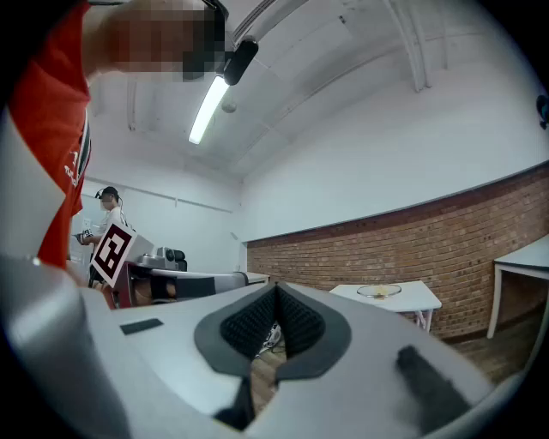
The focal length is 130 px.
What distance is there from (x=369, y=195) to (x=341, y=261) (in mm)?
825

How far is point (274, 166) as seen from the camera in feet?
8.288

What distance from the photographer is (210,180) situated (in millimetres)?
2857

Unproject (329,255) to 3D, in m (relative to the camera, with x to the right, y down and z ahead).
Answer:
(0.682, 0.456, 1.559)

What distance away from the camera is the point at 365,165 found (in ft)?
4.145

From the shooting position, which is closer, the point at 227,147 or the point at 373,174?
the point at 373,174

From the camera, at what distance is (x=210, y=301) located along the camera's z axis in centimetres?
6.8

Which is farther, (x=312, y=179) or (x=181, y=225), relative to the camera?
(x=181, y=225)

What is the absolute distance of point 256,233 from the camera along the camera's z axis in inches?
100.26

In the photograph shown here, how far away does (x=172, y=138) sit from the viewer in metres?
2.106

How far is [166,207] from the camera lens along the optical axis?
2.111m

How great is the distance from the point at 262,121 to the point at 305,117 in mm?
754

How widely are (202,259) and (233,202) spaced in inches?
60.46

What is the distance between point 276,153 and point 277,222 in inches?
59.74

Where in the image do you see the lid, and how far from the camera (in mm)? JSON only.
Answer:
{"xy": [377, 292], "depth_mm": 777}

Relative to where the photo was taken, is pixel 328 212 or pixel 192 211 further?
pixel 192 211

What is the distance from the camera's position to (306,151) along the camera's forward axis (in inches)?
77.55

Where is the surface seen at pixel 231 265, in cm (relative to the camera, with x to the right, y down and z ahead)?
(-102.4, 103.4, 273.7)
